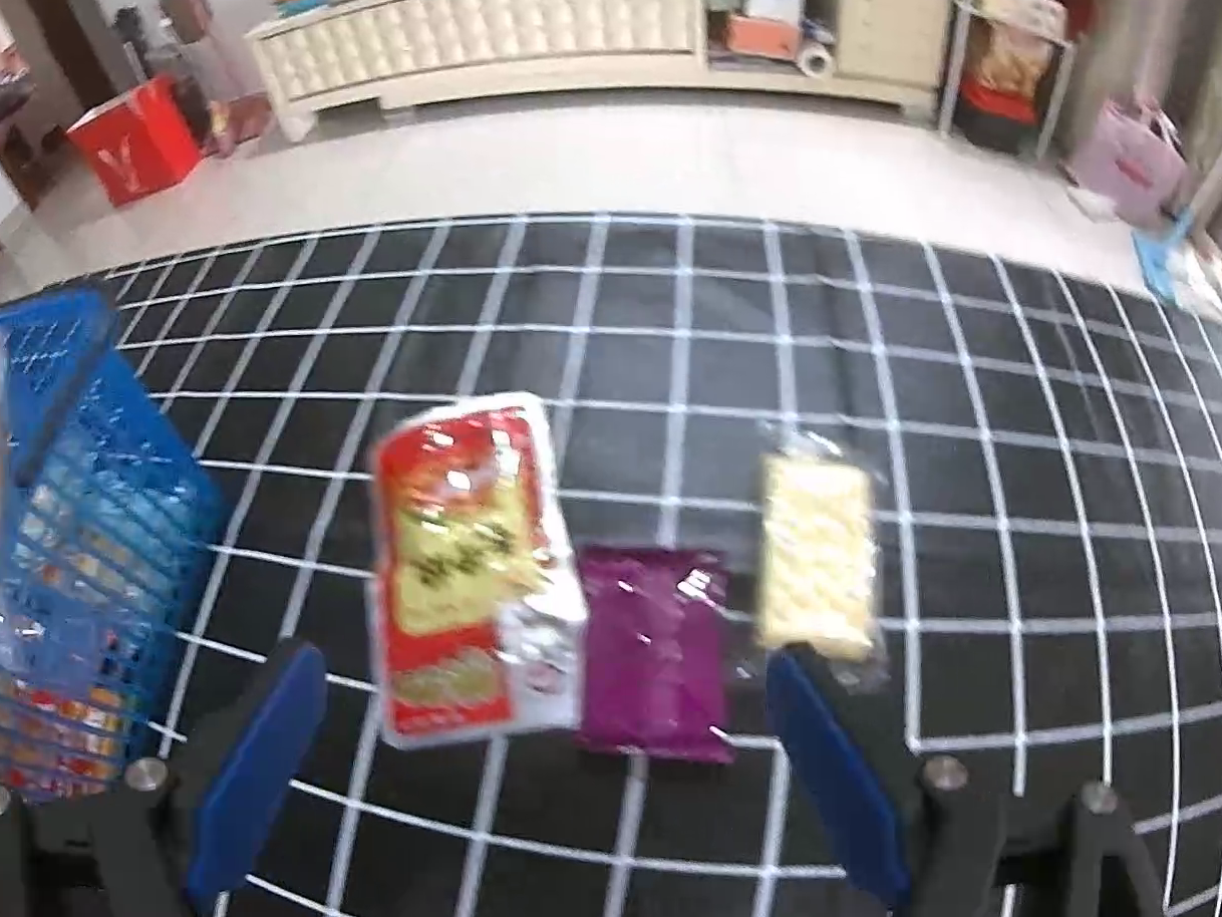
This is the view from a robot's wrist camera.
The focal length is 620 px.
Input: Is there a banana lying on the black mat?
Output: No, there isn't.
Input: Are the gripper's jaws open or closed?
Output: The gripper's jaws are open, with a wide gap between them.
Input: Could you estimate how far the basket at (80, 540) is from the camera?
Output: 183mm
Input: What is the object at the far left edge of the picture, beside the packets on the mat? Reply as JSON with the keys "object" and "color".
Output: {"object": "plastic basket", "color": "blue"}
Input: Would the purple packet at (652, 650) make it through a 110mm-wide passage?
Output: yep
Input: Guess how far the purple packet at (652, 650) is from the lens.
Output: 212mm
